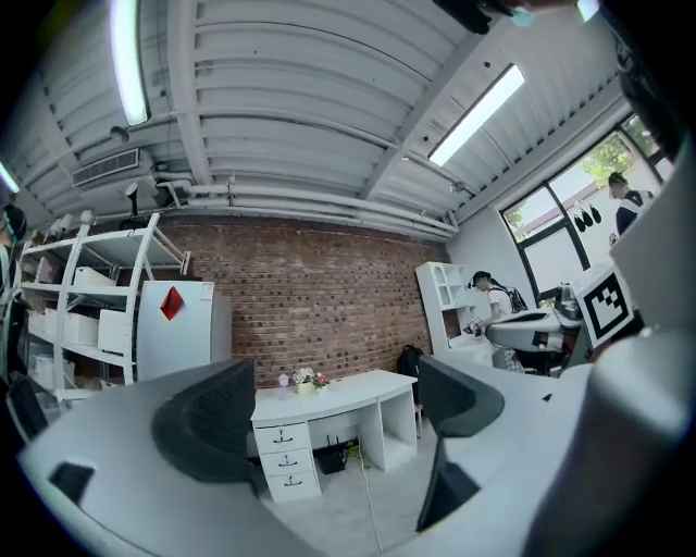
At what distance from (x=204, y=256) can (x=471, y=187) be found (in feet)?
12.47

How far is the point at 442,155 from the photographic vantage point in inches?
49.54

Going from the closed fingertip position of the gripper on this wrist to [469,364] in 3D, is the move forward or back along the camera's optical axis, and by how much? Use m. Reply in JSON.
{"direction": "back", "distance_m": 0.047}

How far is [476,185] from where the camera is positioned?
82.17 inches

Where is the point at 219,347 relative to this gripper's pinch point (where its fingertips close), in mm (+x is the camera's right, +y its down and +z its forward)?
(-829, 405, 754)

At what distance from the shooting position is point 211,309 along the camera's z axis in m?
0.79

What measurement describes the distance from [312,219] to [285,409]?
76.68 inches

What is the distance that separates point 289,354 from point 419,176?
2640 millimetres

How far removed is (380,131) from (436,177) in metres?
1.16

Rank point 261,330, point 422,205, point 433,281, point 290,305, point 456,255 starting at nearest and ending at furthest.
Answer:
point 261,330, point 290,305, point 433,281, point 422,205, point 456,255

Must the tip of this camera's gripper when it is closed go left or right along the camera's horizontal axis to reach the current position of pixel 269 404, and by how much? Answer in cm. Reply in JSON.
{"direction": "left", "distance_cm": 51.1}

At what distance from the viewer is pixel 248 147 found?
1255 millimetres

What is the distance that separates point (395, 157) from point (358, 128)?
0.46m

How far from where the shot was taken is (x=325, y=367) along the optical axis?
4.837 feet

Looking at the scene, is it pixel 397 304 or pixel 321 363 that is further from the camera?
pixel 397 304

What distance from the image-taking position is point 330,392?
3.633 feet

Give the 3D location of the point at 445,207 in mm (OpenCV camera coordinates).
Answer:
(1801, -1268, 2606)

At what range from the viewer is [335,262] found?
1.92 meters

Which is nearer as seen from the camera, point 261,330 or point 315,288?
point 261,330

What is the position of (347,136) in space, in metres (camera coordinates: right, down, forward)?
(0.013, -1.425, 1.375)

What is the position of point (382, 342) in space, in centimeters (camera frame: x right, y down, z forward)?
(41.4, 75.1, 179.7)

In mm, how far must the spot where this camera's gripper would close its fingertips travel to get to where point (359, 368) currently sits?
1740

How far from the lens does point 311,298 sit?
1665mm

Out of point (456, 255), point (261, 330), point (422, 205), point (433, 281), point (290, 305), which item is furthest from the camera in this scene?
point (456, 255)

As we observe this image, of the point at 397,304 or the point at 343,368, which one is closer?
the point at 343,368

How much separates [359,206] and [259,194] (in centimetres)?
108.2

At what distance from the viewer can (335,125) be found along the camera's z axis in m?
1.13
